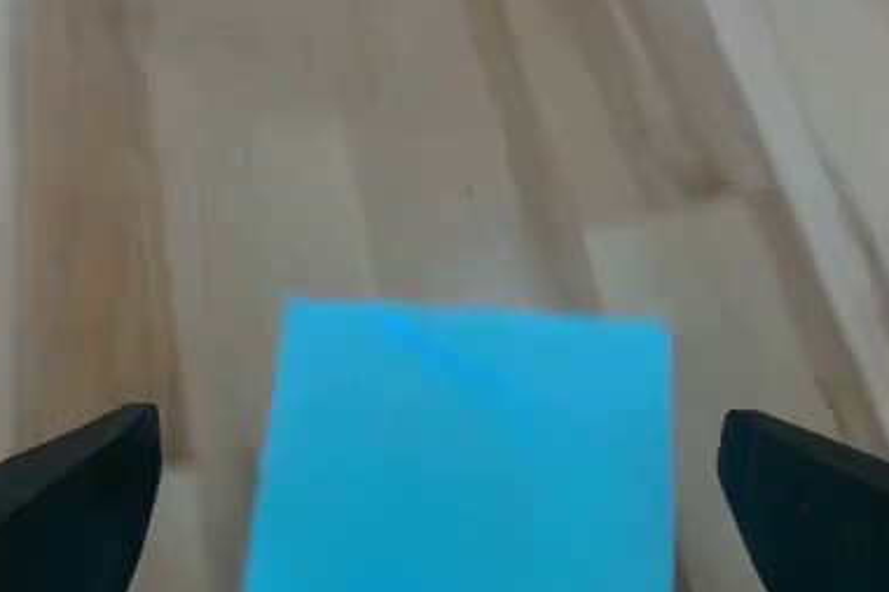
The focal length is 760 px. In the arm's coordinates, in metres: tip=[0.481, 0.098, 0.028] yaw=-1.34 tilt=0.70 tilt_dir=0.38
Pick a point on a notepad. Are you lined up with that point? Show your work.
Notepad: pixel (452, 506)
Going straight down, the gripper lands at: (467, 477)
Error right in the picture: about -0.003 m
Error up in the picture: about -0.005 m
Picture right, in the arm's axes = (cos(yaw), sin(yaw)) = (cos(-1.34), sin(-1.34)) = (0.229, -0.973)
Picture up, in the arm's axes = (-sin(yaw), cos(yaw)) = (0.973, 0.229)
Move = error right * picture right + error up * picture up = -0.003 * (0.229, -0.973) + (-0.005) * (0.973, 0.229) = (-0.006, 0.002) m
Goal = tip + move = (0.481, 0.098) + (-0.006, 0.002) = (0.475, 0.100) m
Distance to move = sqrt((-0.006)^2 + 0.002^2) = 0.006 m
Lined up (within 0.02 m)? 0.006 < 0.02, so yes
